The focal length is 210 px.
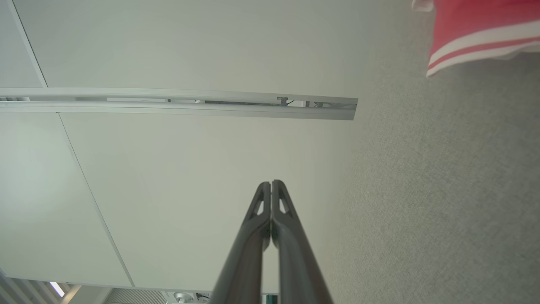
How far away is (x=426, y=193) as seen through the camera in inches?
7.21

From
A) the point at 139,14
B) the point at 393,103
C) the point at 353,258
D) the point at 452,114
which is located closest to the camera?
the point at 452,114

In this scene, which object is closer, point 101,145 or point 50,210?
point 101,145

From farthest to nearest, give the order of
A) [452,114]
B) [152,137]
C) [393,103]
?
[152,137] > [393,103] > [452,114]

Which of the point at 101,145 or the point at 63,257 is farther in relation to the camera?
the point at 63,257

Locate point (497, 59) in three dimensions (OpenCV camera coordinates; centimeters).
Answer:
(14.7, -7.1, 12.4)

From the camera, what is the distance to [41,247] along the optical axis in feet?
3.296

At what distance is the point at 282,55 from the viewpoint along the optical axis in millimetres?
594

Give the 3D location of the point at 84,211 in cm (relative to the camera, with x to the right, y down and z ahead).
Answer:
(-80.8, 18.2, 87.9)

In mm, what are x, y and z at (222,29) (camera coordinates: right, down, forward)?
(-130, -391, 569)

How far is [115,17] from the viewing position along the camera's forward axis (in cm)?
55.0

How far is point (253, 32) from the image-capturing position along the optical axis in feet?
1.868

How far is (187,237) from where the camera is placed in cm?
94.7

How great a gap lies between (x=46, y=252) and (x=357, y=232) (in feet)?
4.944

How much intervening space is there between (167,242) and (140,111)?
2.000 feet

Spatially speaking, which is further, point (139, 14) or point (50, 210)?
point (50, 210)

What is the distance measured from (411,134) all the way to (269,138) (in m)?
0.537

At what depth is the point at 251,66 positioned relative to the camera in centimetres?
61.3

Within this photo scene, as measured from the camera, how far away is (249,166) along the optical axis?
0.774 meters

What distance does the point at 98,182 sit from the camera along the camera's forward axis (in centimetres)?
81.6

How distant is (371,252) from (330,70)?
1.728 ft

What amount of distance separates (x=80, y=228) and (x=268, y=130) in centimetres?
98.1

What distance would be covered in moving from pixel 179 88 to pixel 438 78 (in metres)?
0.664
